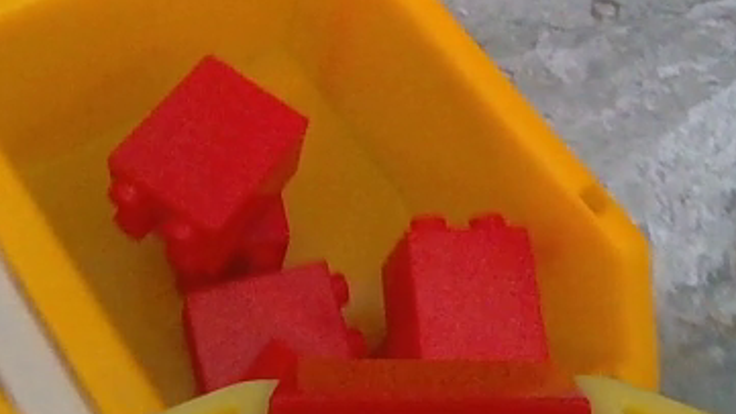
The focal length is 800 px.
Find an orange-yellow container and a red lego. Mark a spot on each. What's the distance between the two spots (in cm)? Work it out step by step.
Orange-yellow container: pixel (29, 74), depth ≈ 20.1 cm
Red lego: pixel (459, 288), depth ≈ 19.0 cm
Difference across the image ≈ 12.0 cm
Depth difference = 20.1 - 19.0 = 1.1 cm
Straight-line distance = √(difference across the image² + depth difference²) = √(12.0² + 1.1²) = 12.1 cm
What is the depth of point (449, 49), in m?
0.207
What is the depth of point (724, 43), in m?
0.336
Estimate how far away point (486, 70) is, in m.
0.206
